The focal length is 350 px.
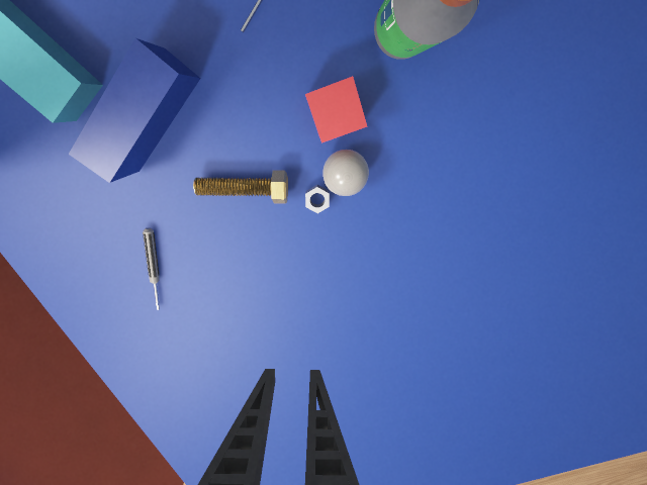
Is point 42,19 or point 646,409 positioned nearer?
point 42,19

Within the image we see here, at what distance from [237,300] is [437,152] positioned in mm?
295

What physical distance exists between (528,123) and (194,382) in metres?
0.52

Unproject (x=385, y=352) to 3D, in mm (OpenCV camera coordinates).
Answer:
(84, 148, 478)

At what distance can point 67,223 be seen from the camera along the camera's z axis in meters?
0.41

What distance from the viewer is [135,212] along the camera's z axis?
0.40m

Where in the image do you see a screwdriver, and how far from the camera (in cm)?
[152, 260], 41.3 cm

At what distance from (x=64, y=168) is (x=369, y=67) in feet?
1.12

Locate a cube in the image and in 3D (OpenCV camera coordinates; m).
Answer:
(337,109), at (0.012, -0.121, 0.323)

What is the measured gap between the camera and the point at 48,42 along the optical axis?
12.89 inches

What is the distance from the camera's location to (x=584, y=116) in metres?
0.37

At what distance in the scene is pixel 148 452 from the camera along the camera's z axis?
2.566ft

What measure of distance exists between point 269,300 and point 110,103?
0.27 meters

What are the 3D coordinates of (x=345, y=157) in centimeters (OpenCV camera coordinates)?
(2.1, -8.3, 34.5)

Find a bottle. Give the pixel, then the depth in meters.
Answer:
(420, 24), 0.235 meters

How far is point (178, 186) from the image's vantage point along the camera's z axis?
39.3cm

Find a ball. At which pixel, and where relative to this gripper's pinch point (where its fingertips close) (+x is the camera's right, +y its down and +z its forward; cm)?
[346,172], offset (3.4, -12.0, 20.4)

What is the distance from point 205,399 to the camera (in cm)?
50.6

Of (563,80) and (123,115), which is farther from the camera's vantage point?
(563,80)

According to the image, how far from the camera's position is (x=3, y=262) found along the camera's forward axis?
2.061 feet

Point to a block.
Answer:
(133, 111)

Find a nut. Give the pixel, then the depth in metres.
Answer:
[317, 206], 0.393 metres

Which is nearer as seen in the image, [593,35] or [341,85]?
[341,85]
